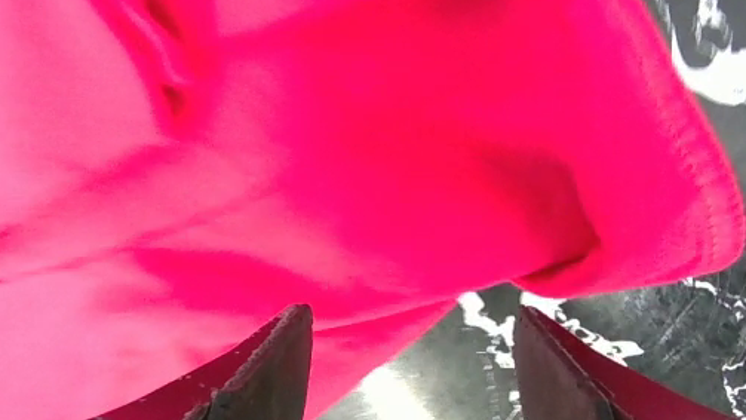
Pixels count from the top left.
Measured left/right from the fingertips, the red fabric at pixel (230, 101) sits 2.1 inches to the left.
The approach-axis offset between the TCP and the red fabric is 2.3 inches.
